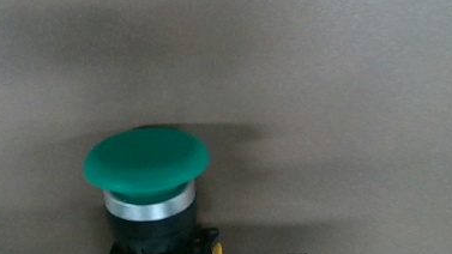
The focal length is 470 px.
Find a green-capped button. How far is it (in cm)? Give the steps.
Pixel: (142, 164)
Endpoints: (84, 164), (208, 164)
Apparent span = 208 - 84 = 124 px
Real span ≈ 3.8 cm
Distance = focal length × real span / apparent span = 470 × 3.8 / 124 = 14.4 cm
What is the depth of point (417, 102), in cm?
14.8
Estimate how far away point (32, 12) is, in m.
0.15
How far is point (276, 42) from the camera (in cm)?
14.9
